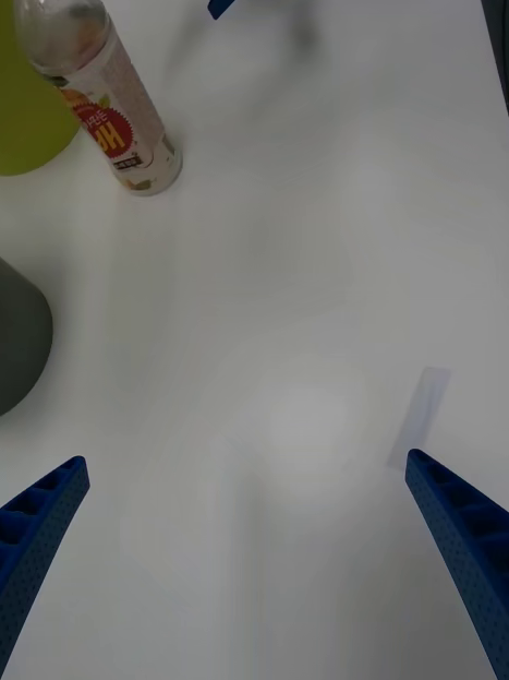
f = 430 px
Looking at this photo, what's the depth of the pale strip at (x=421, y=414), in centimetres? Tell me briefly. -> The pale strip at (x=421, y=414) sits 31.8 cm from the camera.
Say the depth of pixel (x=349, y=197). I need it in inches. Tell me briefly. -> Along the camera's viewing axis, pixel (x=349, y=197) is 15.2 in out.
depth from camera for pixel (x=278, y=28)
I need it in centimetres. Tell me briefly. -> Measured from the camera, pixel (x=278, y=28) is 45.9 cm away.
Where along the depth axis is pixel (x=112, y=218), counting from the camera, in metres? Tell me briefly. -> Pixel (x=112, y=218) appears at a camera distance of 0.429 m.
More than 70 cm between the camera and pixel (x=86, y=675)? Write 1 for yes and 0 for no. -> 0
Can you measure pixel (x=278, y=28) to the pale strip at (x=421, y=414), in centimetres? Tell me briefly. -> The real-world distance between pixel (x=278, y=28) and the pale strip at (x=421, y=414) is approximately 42.5 cm.
